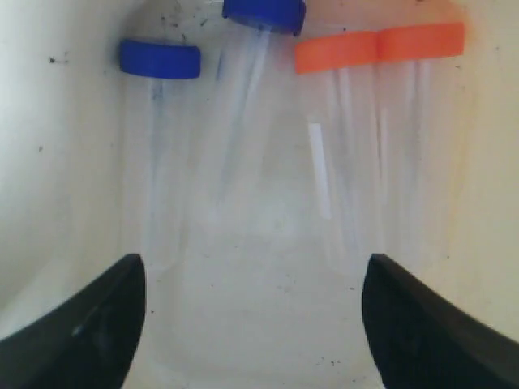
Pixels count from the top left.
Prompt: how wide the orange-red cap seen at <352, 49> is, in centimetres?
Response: 1.3

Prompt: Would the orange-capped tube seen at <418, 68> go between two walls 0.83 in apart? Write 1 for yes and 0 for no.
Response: 0

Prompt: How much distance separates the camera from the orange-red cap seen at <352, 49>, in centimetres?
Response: 16.8

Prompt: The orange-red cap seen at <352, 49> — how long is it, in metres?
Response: 0.035

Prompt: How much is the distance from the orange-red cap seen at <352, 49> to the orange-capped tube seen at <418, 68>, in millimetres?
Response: 42

